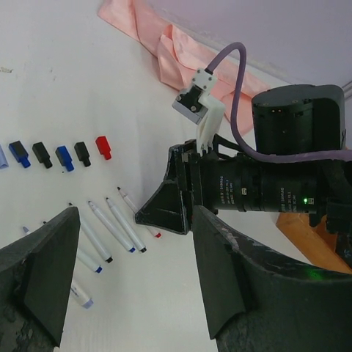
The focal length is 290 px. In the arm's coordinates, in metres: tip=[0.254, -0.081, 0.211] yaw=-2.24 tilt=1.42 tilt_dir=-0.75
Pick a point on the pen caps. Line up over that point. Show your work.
Pen caps: pixel (41, 154)
Where the gripper would land: (52, 278)
Offset right in the image ≈ -0.035 m
Offset up in the image ≈ 0.142 m
Image right, in the arm's axes = (cos(yaw), sin(yaw)) = (cos(-2.24), sin(-2.24)) = (-0.620, -0.784)
Image up, in the arm's axes = (-sin(yaw), cos(yaw)) = (0.784, -0.620)
Move = offset right × image right + offset up × image up = -0.035 × (-0.620, -0.784) + 0.142 × (0.784, -0.620) = (0.133, -0.061) m
Target = tip + move = (0.254, -0.081) + (0.133, -0.061) = (0.387, -0.142) m
Length of the move = √(0.133² + (-0.061)²) = 0.146 m
Lined up before the move (within 0.02 m)? 0.146 ≥ 0.02, so no
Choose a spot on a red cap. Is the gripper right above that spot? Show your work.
Red cap: pixel (103, 146)
Where the gripper would land: (52, 278)
Offset right in the image ≈ 0.044 m
Offset up in the image ≈ 0.179 m
Image right, in the arm's axes = (cos(yaw), sin(yaw)) = (cos(-2.24), sin(-2.24)) = (-0.620, -0.784)
Image up, in the arm's axes = (-sin(yaw), cos(yaw)) = (0.784, -0.620)
Move = offset right × image right + offset up × image up = 0.044 × (-0.620, -0.784) + 0.179 × (0.784, -0.620) = (0.113, -0.145) m
Target = tip + move = (0.254, -0.081) + (0.113, -0.145) = (0.367, -0.226) m
Length of the move = √(0.113² + (-0.145)²) = 0.184 m
Lined up (within 0.02 m)? 0.184 ≥ 0.02, so no
